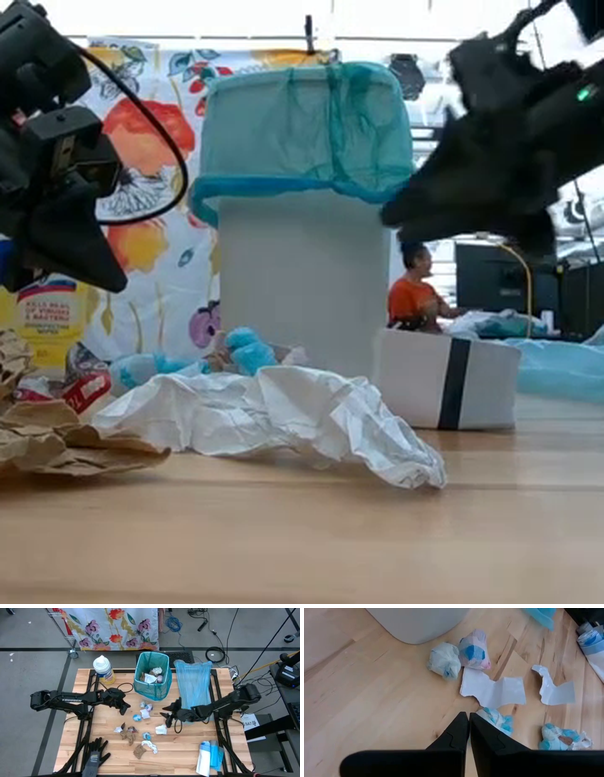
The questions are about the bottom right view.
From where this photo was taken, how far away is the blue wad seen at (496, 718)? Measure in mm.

About 188 mm

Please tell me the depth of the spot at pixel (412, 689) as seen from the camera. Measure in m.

About 0.183 m

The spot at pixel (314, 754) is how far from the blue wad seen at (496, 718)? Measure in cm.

About 18.2 cm

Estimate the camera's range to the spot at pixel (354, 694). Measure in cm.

About 15.4 cm

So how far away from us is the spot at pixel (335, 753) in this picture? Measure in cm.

About 13.4 cm

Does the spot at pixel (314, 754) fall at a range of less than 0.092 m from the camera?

No

